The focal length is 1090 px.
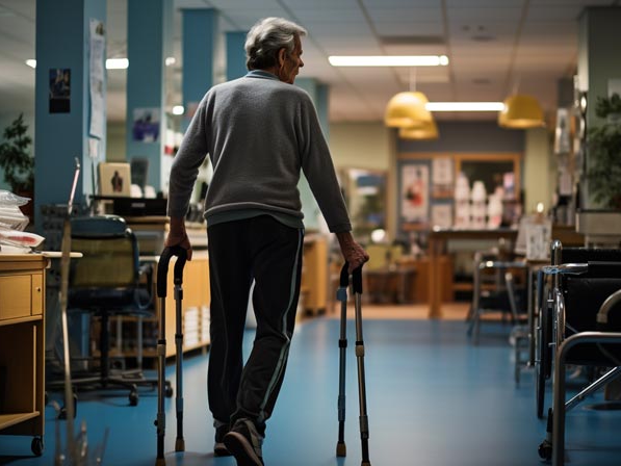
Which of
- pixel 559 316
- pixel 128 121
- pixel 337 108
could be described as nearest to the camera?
pixel 559 316

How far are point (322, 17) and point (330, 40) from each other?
3.93 feet

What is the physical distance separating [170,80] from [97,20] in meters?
1.92

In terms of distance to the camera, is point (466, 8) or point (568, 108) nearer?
point (466, 8)

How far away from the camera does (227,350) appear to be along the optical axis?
4.02 metres

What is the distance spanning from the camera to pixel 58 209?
7008 mm

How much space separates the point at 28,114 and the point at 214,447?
4073 mm

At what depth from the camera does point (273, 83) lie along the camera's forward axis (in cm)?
397

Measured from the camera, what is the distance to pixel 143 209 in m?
7.45

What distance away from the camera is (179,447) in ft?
14.4

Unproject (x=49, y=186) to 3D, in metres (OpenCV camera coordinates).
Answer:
(-1.70, -0.30, 7.11)

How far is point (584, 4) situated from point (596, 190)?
1.66 meters

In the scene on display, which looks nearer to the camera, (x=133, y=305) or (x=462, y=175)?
(x=133, y=305)

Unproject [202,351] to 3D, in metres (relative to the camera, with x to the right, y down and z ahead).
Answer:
(-0.88, 0.96, 8.85)

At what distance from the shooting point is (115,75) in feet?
44.9

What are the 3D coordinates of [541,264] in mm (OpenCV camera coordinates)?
(1492, 205, 7055)

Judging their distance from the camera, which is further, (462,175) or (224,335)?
(462,175)

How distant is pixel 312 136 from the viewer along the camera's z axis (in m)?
3.98

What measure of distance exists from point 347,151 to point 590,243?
9585 mm

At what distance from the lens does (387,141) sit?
18591 millimetres

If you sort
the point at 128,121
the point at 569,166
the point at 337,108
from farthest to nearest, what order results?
the point at 337,108
the point at 569,166
the point at 128,121

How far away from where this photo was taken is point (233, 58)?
11.6m

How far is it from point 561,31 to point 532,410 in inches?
238
